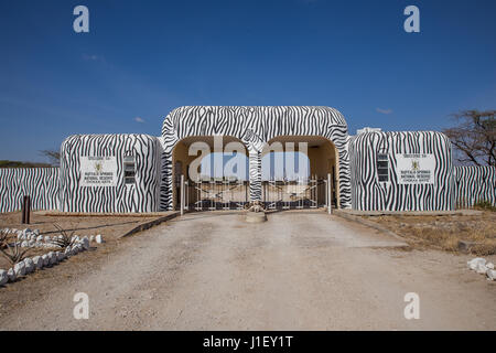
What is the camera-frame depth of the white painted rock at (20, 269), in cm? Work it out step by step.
Edges: (20, 261), (20, 276)
Actual size across the line of sight ≈ 24.8 cm
Apparent size = 276 - 261 = 15 px
Focal length ≈ 260 px
Depth = focal length × actual size / apparent size = 260 × 24.8 / 15 = 429.9 cm
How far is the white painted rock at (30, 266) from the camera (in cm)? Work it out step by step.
Edges: (27, 257), (31, 272)
Actual size across the line of sight ≈ 26.4 cm
Apparent size = √((31 - 27)² + (272 - 257)²) = 16 px
Depth = focal length × actual size / apparent size = 260 × 26.4 / 16 = 429.0 cm
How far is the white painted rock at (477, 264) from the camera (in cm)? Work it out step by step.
Edges: (467, 262), (486, 262)
Actual size across the line of sight ≈ 34.8 cm
Apparent size = 486 - 467 = 19 px
Depth = focal length × actual size / apparent size = 260 × 34.8 / 19 = 476.2 cm
